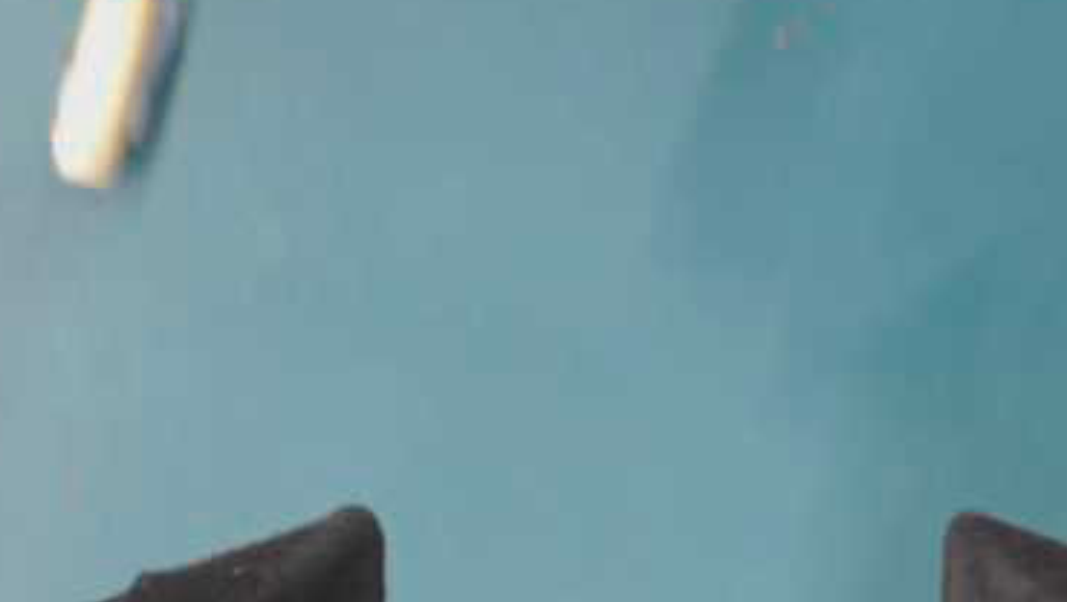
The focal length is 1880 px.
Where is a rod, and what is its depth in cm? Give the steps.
Position in the image: (117, 73)
Edge pixels: (67, 62), (169, 92)
Apparent span = √((169 - 67)² + (92 - 62)²) = 106 px
Actual span ≈ 1.3 cm
Distance from the camera = focal length · actual span / apparent span = 1880 · 1.3 / 106 = 23.1 cm
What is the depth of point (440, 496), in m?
0.23
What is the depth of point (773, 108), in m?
0.24
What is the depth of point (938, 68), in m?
0.24
